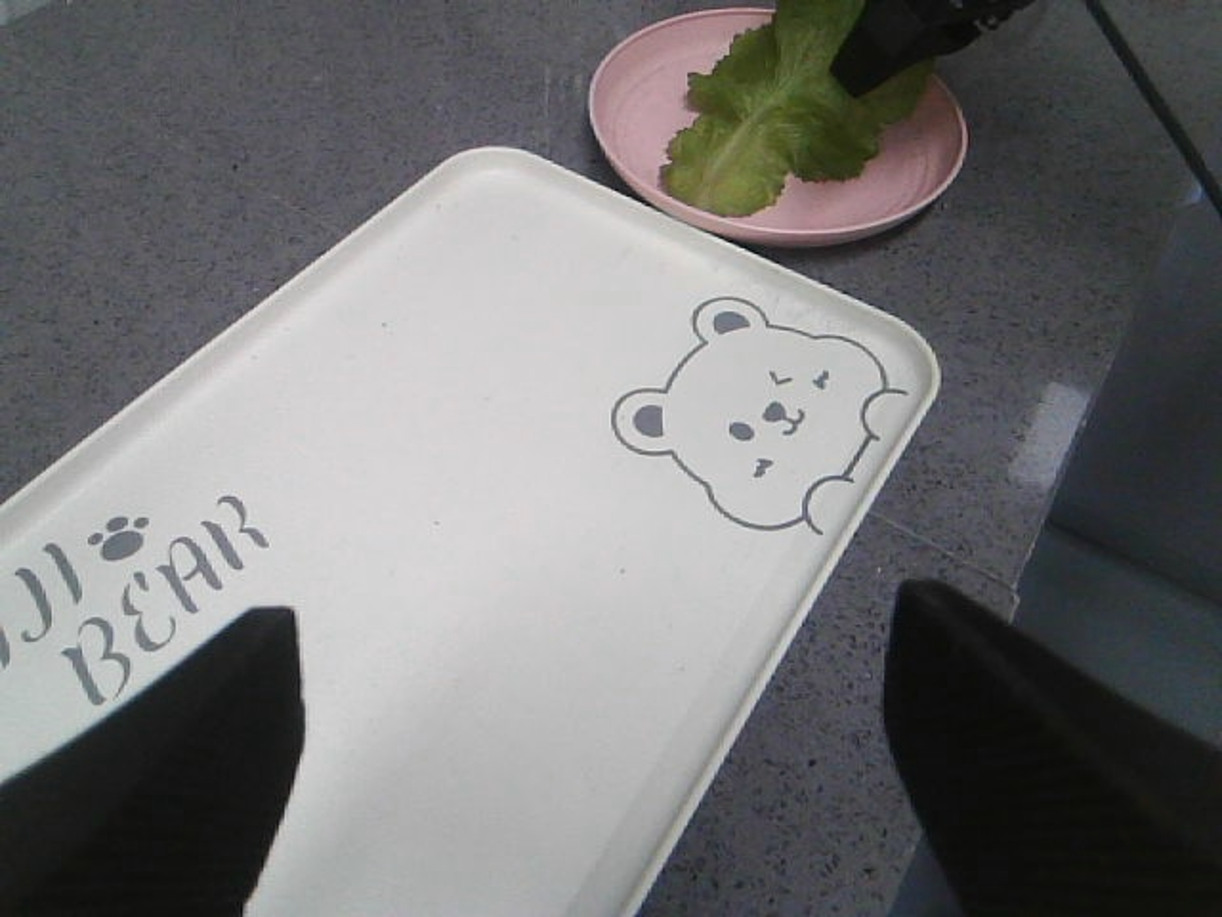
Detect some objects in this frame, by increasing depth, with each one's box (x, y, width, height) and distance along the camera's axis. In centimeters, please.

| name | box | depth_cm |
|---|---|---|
| white rectangular tray | [0, 149, 938, 768] | 38.0 |
| green lettuce leaf | [663, 0, 269, 216] | 49.4 |
| pink plate | [590, 8, 378, 238] | 52.5 |

